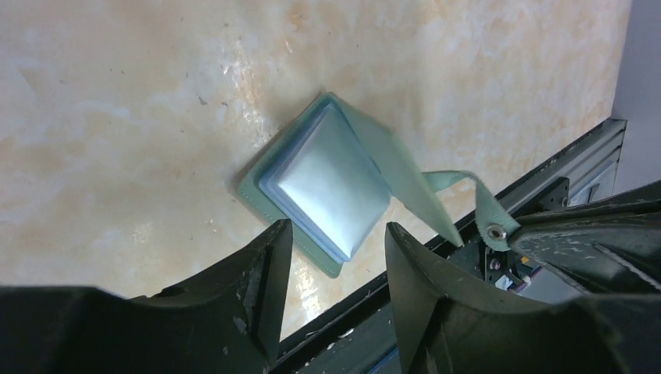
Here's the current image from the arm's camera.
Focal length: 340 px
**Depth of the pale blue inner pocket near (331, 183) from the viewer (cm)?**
21.6 centimetres

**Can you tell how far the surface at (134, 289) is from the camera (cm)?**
17.8 centimetres

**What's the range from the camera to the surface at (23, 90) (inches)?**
5.2 inches

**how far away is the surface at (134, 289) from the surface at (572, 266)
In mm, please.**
225 millimetres

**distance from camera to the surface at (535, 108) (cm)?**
37.4 centimetres

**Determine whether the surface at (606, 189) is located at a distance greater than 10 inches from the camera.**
Yes

